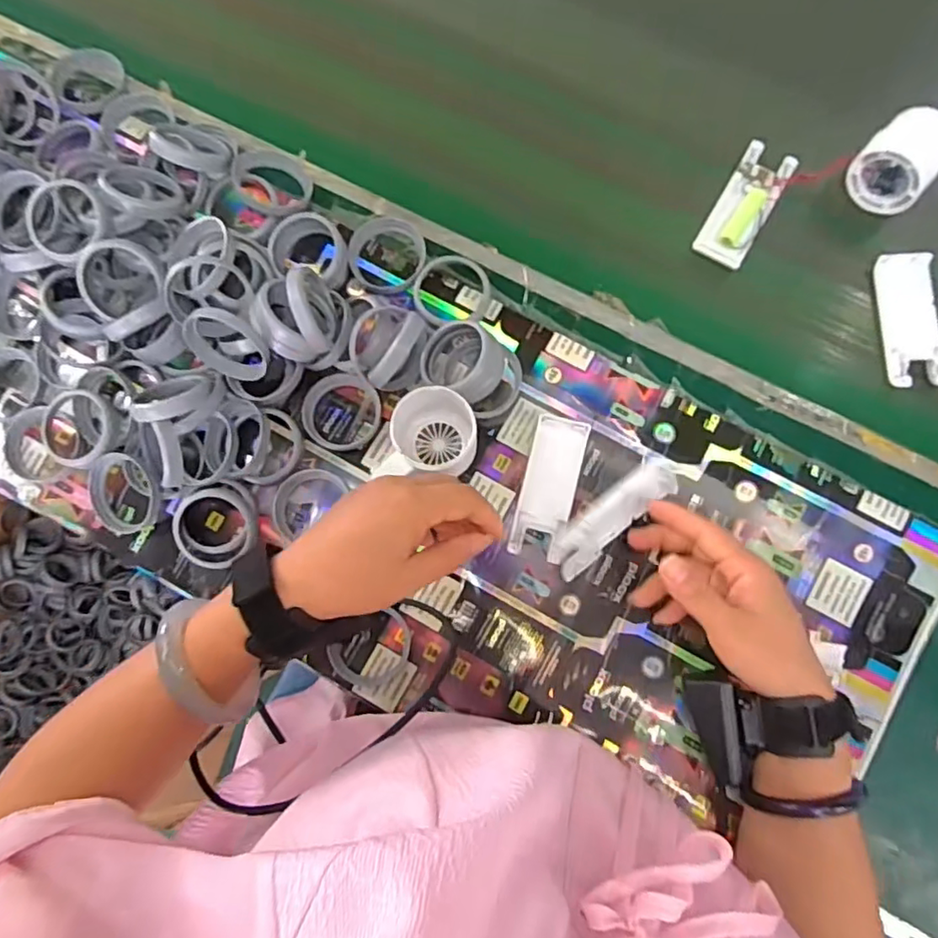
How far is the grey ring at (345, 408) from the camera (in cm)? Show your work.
Endpoints: (300, 413), (382, 413)
True span ≈ 6.2 cm
Span in pixels = 382 - 300 = 82 px
Focal length ≈ 600 px
Distance = focal length * true span / span in pixels = 600 * 6.2 / 82 = 45.4 cm
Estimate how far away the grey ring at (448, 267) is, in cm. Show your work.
Endpoints: (411, 289), (490, 289)
True span ≈ 6.1 cm
Span in pixels = 490 - 411 = 79 px
Distance = focal length * true span / span in pixels = 600 * 6.1 / 79 = 46.3 cm
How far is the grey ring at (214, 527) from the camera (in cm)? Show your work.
Endpoints: (171, 527), (257, 527)
True span ≈ 6.3 cm
Span in pixels = 257 - 171 = 86 px
Distance = focal length * true span / span in pixels = 600 * 6.3 / 86 = 44.0 cm
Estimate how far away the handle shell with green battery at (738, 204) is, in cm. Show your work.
Endpoints: (788, 155), (723, 267)
True span ≈ 10.4 cm
Span in pixels = sqrt((788 - 723)^2 + (267 - 155)^2) = 129 px
Distance = focal length * true span / span in pixels = 600 * 10.4 / 129 = 48.4 cm
